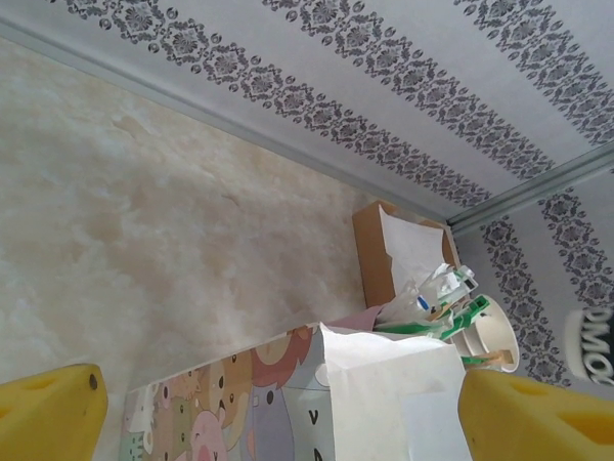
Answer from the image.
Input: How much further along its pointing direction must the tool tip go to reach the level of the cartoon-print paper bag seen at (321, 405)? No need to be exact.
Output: around 5 centimetres
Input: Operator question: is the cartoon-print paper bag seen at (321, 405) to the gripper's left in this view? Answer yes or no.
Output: no
